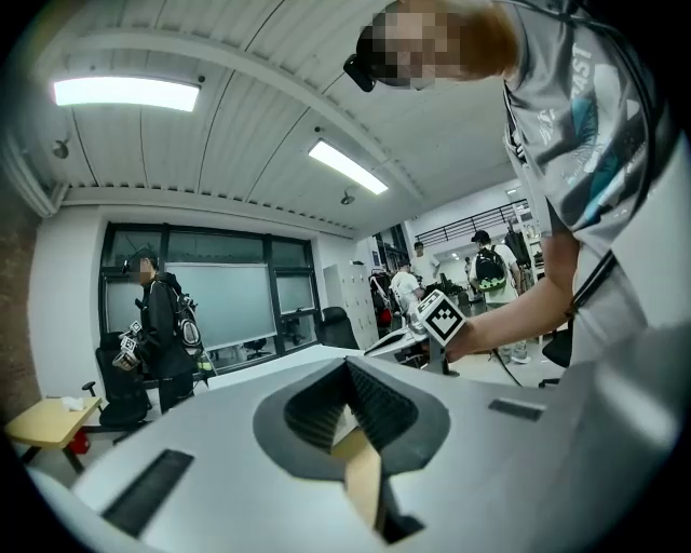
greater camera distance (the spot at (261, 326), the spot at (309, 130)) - The spot at (261, 326).
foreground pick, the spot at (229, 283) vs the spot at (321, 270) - The spot at (229, 283).
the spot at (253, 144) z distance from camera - 1.23 m.
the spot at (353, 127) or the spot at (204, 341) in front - The spot at (353, 127).
